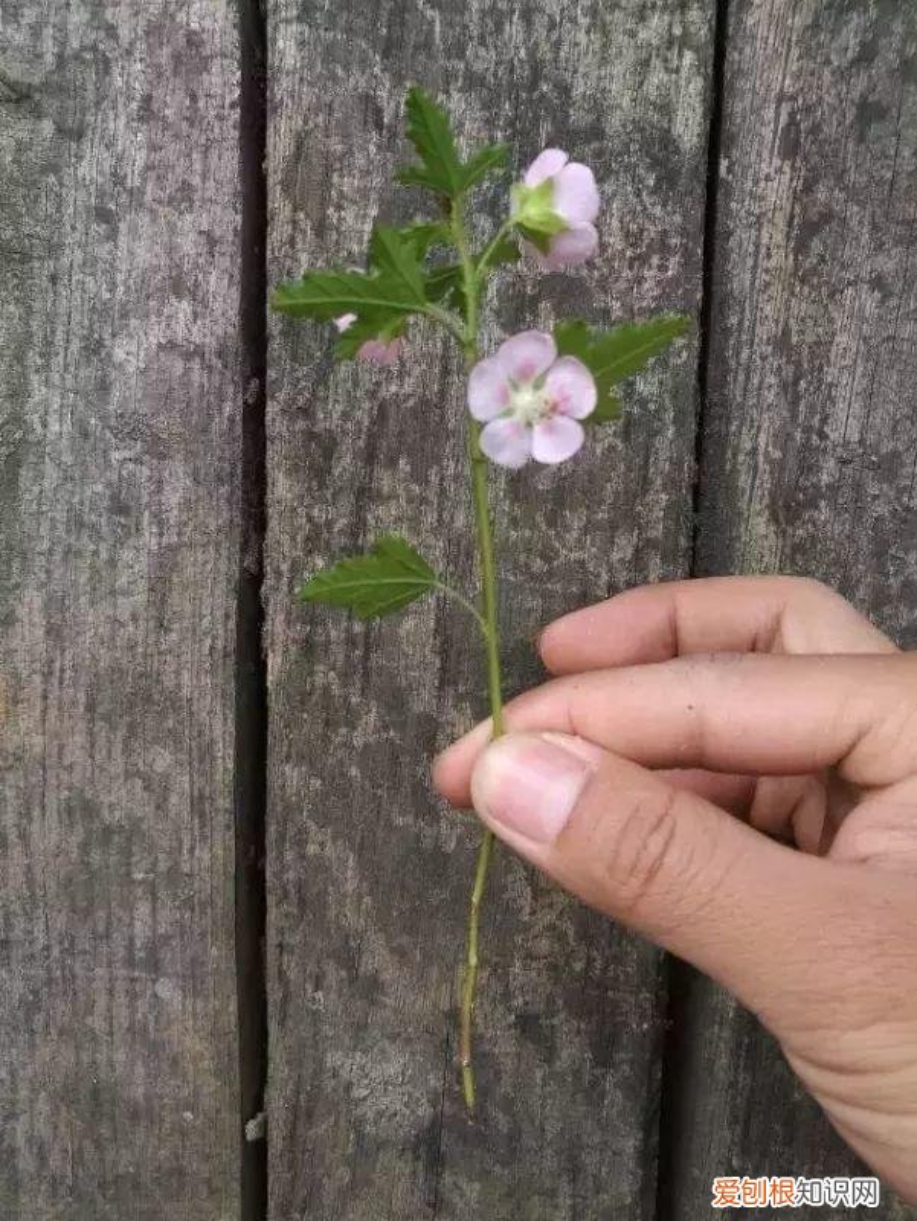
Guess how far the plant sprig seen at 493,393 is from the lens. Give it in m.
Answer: 0.242
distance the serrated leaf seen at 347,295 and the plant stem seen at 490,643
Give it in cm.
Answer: 6.6
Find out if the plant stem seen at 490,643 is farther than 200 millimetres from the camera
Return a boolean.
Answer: True
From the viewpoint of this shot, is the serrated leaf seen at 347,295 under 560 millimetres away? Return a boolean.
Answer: True
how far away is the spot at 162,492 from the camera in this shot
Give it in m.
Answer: 0.304
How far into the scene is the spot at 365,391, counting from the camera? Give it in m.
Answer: 0.297
